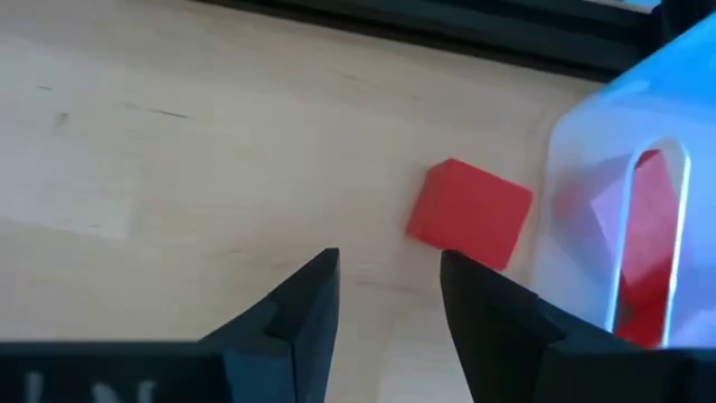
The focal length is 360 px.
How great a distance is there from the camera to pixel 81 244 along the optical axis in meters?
0.144

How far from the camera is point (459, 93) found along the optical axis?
152 millimetres

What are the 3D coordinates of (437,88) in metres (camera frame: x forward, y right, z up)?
(0.152, 0.034, 0.046)

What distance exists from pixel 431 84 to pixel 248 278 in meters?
0.109

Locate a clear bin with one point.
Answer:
(627, 224)

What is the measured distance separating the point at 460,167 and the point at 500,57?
2.38 inches

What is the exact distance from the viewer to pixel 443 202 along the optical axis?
0.413ft

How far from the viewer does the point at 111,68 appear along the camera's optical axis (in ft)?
0.480

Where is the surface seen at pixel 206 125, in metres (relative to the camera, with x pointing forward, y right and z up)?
(0.148, -0.061, 0.030)

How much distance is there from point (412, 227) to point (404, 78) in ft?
0.203

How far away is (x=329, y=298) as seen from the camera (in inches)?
3.07

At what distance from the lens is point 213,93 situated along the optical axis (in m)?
0.148

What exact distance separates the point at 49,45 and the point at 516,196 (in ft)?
0.625

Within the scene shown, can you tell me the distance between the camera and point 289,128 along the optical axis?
0.149m

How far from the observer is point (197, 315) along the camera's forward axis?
0.478 ft
